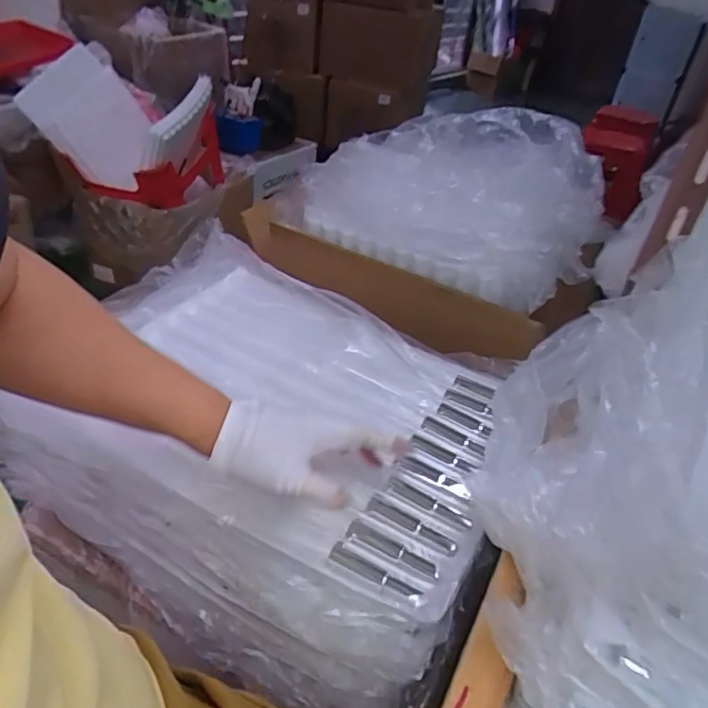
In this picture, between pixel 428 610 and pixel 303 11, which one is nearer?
pixel 428 610

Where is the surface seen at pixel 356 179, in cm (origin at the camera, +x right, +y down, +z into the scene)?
(0.3, -21.4, 70.0)

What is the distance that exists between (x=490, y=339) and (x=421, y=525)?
0.929 ft

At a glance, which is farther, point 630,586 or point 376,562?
point 376,562

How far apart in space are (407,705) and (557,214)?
571 millimetres

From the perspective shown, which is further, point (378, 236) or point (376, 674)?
point (378, 236)

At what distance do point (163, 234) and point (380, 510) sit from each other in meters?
1.391

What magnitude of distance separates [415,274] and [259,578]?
413mm

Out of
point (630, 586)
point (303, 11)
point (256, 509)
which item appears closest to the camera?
point (630, 586)

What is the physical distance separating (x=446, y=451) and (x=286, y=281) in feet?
1.005

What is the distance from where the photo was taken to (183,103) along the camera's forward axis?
1652 mm

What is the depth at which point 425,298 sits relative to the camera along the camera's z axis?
72.0 cm

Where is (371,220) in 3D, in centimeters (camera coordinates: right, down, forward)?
(2.2, -16.8, 71.6)

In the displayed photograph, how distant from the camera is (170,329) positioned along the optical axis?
0.642m

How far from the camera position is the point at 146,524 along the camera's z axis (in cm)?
51.7

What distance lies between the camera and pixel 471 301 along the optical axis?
0.689 metres

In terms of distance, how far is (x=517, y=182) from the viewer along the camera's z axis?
2.444 ft

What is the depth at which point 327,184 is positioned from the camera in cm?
73.9

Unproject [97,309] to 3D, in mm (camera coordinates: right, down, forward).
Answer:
(-178, -31, 396)

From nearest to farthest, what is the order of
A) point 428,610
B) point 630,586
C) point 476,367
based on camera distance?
point 630,586, point 428,610, point 476,367

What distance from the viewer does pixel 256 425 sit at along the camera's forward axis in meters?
0.463

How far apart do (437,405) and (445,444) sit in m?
0.060

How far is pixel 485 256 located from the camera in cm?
64.2
